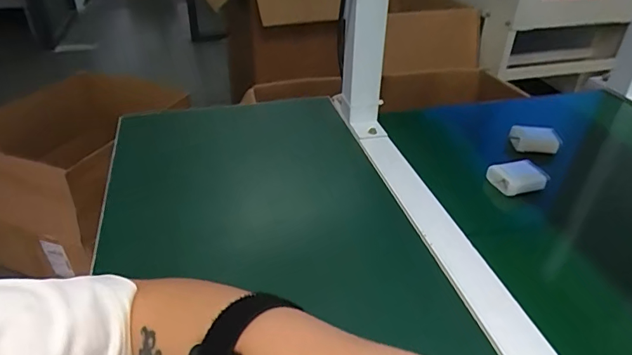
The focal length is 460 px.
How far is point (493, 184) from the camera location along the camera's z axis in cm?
51.3

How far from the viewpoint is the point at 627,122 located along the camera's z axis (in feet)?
2.486

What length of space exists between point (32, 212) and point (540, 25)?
173.5 cm

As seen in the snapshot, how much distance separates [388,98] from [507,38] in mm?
743

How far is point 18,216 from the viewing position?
118.9 centimetres

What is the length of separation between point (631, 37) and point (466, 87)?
564 mm

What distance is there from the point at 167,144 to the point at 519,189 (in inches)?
18.61

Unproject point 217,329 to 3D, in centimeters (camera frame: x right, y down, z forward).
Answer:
(-4.9, 7.5, 22.8)

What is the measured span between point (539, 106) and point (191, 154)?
568mm

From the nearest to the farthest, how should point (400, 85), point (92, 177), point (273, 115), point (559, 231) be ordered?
point (273, 115) → point (559, 231) → point (92, 177) → point (400, 85)

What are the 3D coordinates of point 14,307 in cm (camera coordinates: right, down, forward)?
(-14.1, 6.1, 21.5)

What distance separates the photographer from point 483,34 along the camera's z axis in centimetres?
184.5

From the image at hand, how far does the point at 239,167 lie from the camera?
2.318 ft

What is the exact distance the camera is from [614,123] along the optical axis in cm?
75.5

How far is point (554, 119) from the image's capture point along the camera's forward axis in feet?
2.556

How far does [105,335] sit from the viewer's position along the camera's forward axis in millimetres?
239

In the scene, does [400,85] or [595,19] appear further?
[595,19]

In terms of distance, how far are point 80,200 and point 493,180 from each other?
0.959m

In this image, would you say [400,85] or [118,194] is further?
[400,85]

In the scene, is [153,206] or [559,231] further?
[559,231]

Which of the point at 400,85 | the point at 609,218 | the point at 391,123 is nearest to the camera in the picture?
the point at 391,123

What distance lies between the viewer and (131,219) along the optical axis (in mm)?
748

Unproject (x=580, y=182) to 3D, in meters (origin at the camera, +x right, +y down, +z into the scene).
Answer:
(0.482, 0.010, 0.842)
